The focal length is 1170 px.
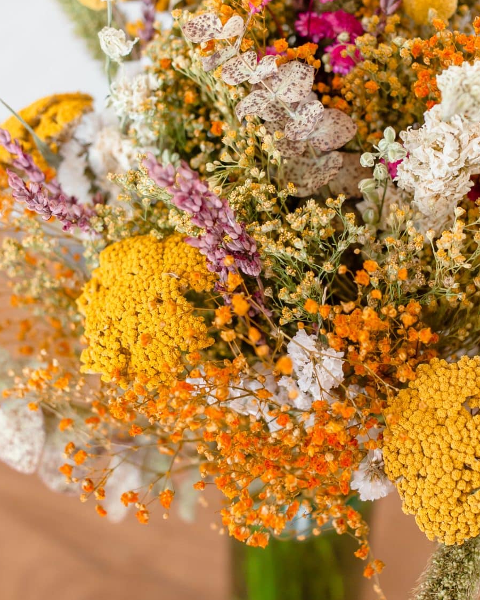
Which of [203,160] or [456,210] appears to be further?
[203,160]

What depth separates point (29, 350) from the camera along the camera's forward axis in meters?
0.68

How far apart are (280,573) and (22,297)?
319 millimetres

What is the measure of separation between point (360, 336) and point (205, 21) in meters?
0.16

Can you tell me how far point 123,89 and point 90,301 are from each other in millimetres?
105

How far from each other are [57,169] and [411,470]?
0.25m

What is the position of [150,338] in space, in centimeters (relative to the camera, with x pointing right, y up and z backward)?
(-4, -2, -56)

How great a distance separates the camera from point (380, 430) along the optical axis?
581 millimetres

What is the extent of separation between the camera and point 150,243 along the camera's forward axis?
569 mm

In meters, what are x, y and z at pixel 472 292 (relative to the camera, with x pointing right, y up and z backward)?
(0.11, 0.00, -0.57)

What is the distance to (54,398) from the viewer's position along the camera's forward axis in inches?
24.6

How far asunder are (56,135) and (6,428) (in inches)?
6.4

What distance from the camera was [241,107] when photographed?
1.69 ft

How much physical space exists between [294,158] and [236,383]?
0.37 feet

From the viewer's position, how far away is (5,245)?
0.62m

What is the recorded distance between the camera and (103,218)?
0.58 metres

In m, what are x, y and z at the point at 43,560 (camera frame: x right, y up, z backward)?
(-0.17, -0.23, -1.05)

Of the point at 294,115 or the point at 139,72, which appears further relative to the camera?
the point at 139,72

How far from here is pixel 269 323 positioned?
0.57 metres

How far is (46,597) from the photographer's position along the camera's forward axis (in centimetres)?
103
